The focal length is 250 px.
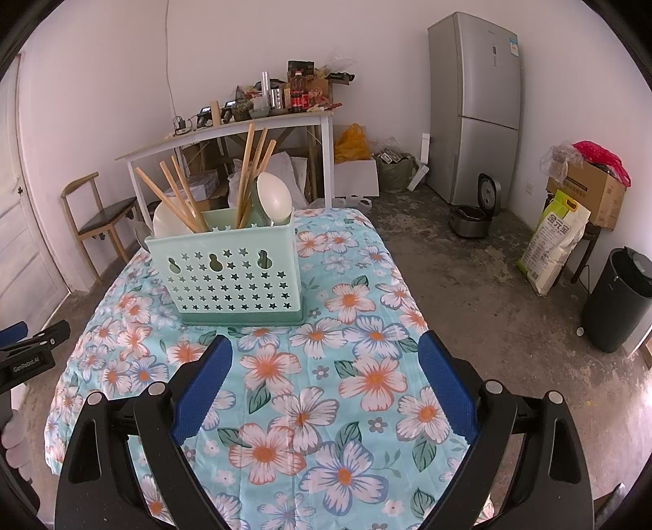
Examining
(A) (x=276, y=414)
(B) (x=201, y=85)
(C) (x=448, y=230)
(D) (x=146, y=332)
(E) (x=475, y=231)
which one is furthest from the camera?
(B) (x=201, y=85)

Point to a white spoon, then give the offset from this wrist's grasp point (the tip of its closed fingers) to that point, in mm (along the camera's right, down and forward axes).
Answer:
[274,200], offset (-50, -107, 116)

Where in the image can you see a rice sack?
[554, 241]

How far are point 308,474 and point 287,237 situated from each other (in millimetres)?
234

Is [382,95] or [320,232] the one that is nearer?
[320,232]

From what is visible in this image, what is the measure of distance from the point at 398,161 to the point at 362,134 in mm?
375

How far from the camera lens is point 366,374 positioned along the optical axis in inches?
10.08

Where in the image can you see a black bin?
(615, 298)

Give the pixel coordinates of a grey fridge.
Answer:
(475, 110)

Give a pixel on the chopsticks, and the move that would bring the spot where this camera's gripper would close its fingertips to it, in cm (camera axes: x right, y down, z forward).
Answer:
(245, 171), offset (-8.8, -14.7, 13.0)

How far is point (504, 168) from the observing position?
153.0cm

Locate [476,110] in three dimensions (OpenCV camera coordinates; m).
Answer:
(1.126, -1.167, 1.303)

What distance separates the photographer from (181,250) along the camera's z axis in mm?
256

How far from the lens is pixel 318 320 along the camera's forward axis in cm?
32.3

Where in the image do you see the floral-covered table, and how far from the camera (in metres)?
(367, 408), 0.223 metres

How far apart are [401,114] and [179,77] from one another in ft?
7.34

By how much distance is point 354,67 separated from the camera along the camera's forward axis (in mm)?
1645

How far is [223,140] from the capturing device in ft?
6.53

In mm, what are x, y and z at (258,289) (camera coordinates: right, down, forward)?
(-77, 24, 294)

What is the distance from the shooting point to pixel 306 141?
6.354 ft

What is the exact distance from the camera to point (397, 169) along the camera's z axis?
6.207 ft

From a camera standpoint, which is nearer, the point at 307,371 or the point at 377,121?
the point at 307,371

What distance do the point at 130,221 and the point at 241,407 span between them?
212.6 cm
